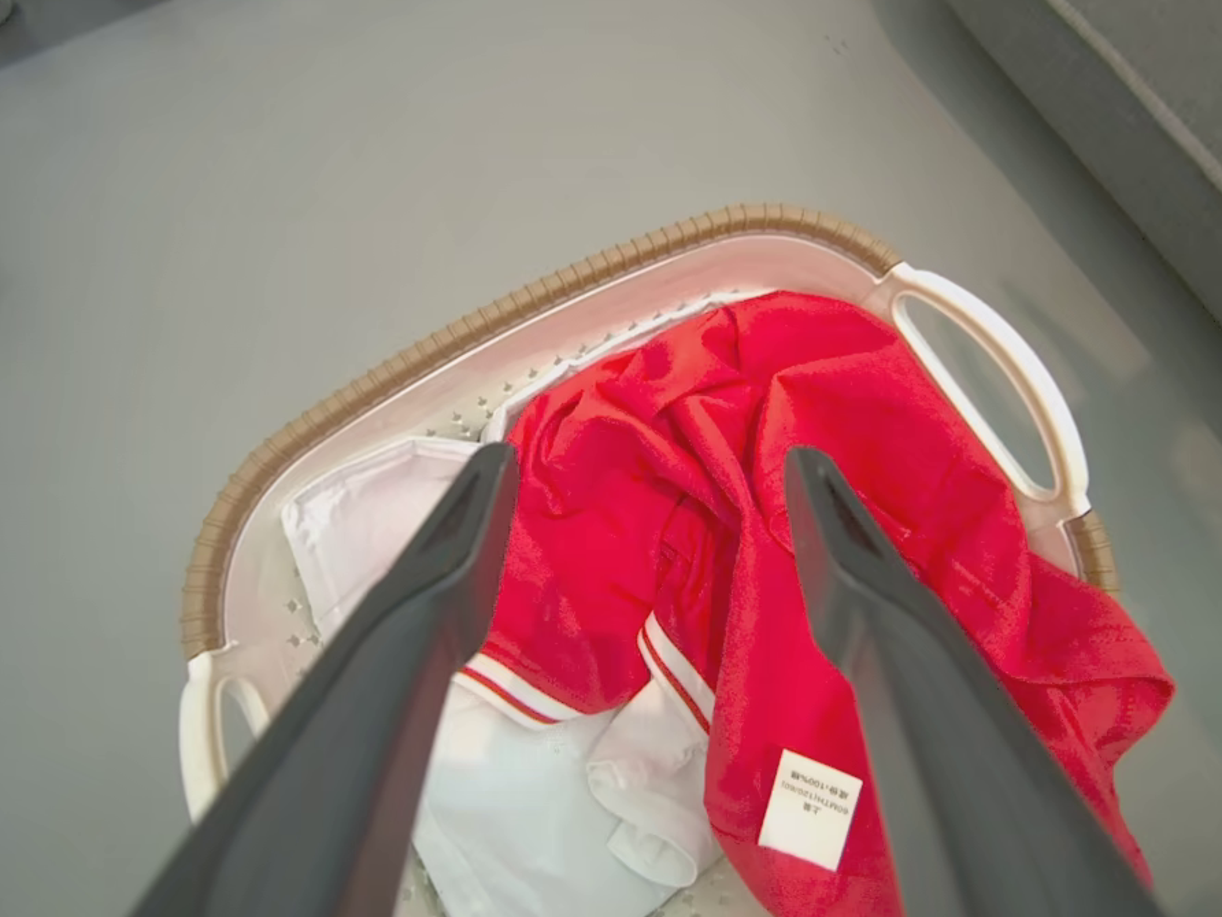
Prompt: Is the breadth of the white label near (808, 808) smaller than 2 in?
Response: Yes.

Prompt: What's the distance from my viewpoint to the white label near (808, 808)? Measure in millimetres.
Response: 220 mm.

